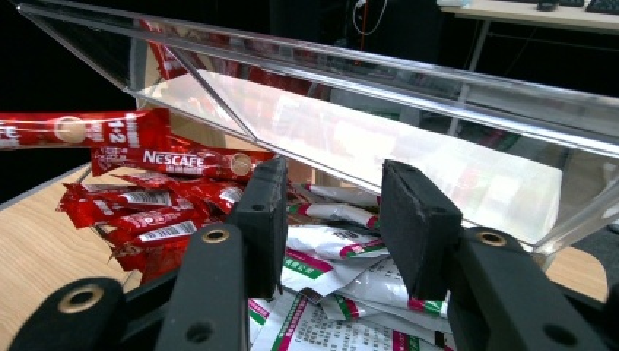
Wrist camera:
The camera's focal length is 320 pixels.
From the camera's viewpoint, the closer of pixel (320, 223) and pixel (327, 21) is pixel (320, 223).
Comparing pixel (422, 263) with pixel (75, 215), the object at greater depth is pixel (75, 215).
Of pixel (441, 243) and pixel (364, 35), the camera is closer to pixel (441, 243).
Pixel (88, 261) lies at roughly 0.423 m from the camera.
